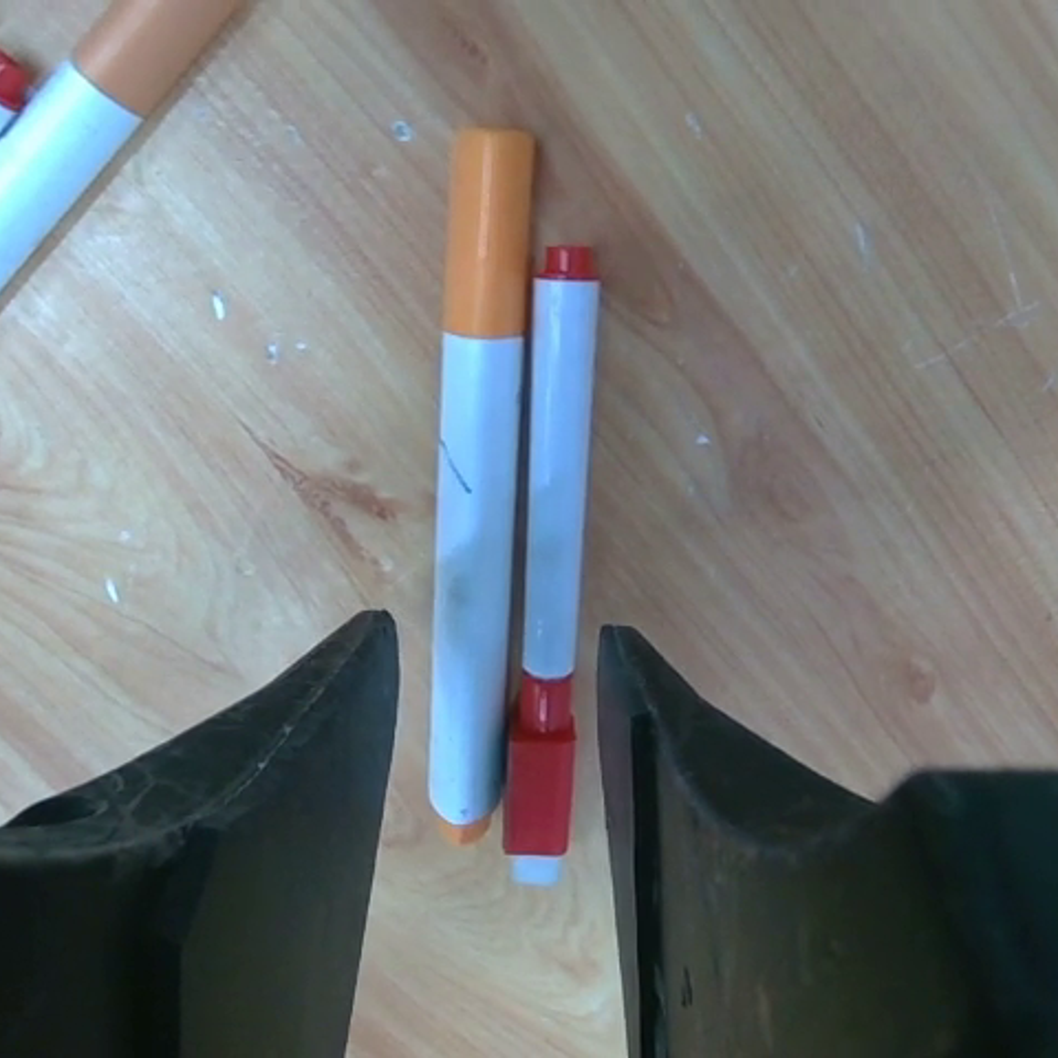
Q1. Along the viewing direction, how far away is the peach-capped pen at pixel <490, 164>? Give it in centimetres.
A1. 14

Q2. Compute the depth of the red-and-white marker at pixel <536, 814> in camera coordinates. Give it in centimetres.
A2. 17

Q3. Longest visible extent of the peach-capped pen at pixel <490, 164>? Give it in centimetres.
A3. 12

